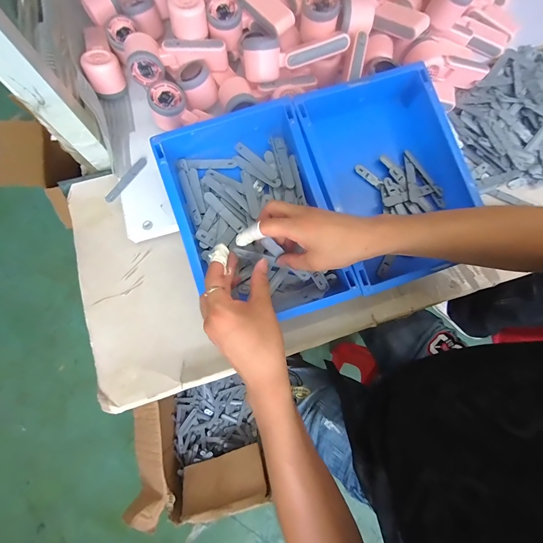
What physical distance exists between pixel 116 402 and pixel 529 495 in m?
0.475

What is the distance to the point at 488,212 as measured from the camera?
0.316m

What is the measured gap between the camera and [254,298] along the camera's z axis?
0.304 m

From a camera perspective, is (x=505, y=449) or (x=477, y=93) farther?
(x=477, y=93)

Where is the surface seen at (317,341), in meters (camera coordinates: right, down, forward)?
(0.075, 0.114, 0.444)

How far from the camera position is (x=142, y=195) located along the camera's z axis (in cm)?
45.8

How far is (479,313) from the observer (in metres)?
0.928

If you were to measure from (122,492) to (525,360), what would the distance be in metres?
1.223

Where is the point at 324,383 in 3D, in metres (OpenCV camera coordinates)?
(0.119, 0.253, 0.619)

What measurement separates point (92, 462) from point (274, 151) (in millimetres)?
1183

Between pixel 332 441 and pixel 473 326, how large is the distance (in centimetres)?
81.3

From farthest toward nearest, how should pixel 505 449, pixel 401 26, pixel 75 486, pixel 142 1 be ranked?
1. pixel 75 486
2. pixel 142 1
3. pixel 401 26
4. pixel 505 449

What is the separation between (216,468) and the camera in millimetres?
899

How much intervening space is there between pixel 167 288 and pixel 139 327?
0.244ft

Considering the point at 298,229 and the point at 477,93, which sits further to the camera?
the point at 477,93

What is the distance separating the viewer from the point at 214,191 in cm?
41.8

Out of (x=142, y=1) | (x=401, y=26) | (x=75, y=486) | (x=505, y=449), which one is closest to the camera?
(x=505, y=449)

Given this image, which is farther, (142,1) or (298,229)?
(142,1)

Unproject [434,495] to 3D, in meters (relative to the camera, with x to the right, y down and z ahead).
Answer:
(0.157, 0.216, 0.264)

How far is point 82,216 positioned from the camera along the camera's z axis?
1.560ft

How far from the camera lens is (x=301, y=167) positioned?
41.8cm

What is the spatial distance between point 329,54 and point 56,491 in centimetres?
144.4

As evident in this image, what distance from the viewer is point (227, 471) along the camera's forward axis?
0.903 m
